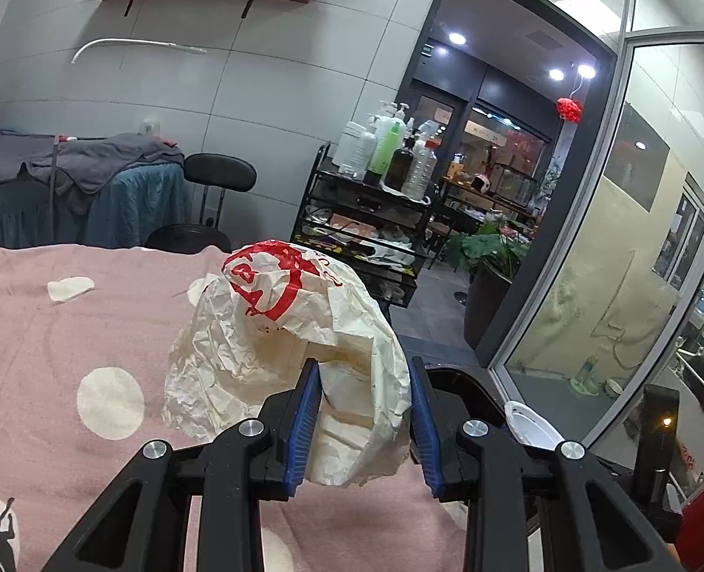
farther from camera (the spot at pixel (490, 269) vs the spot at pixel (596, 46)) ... The spot at pixel (490, 269)
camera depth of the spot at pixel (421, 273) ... 3.26 metres
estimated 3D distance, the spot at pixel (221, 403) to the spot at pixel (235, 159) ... 1.24 metres
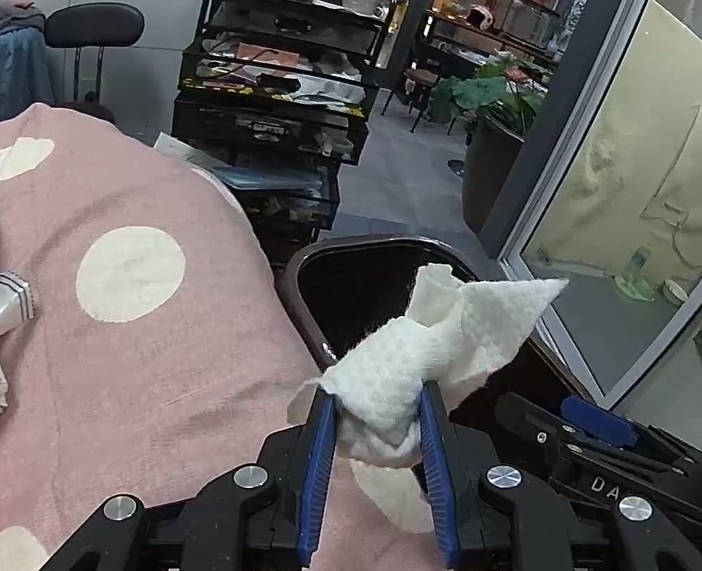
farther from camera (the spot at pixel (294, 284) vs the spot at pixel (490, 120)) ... The spot at pixel (490, 120)
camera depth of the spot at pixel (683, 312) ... 0.87 metres
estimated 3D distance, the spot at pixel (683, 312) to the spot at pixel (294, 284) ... 1.03 metres
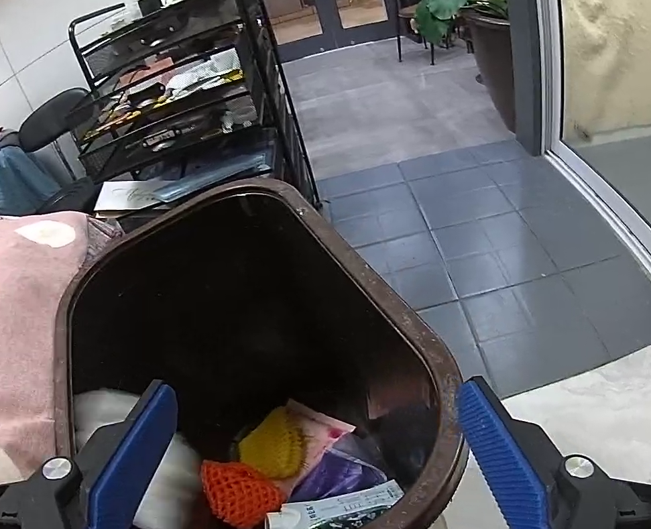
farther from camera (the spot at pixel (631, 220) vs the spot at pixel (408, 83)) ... The spot at pixel (408, 83)
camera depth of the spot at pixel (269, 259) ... 0.36 metres
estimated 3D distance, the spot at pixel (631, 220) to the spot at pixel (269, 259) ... 1.13 metres
